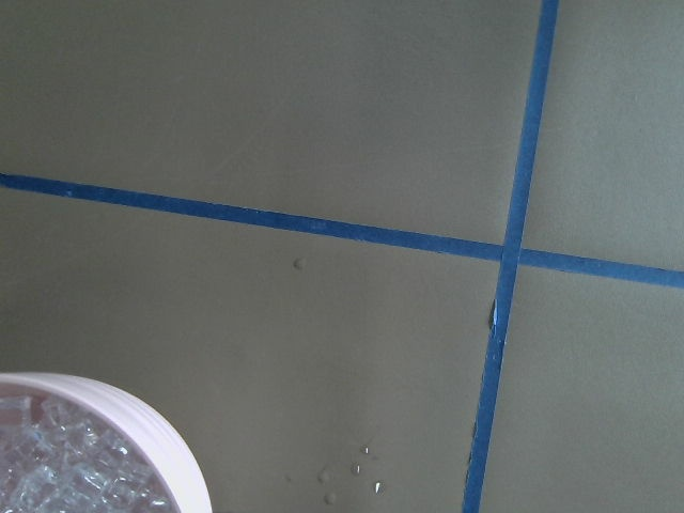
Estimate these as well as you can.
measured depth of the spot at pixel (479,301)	31 cm
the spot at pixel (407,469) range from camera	31 cm
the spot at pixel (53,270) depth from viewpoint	33 cm
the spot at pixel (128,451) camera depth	28 cm
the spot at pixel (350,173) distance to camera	31 cm
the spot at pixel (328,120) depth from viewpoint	32 cm
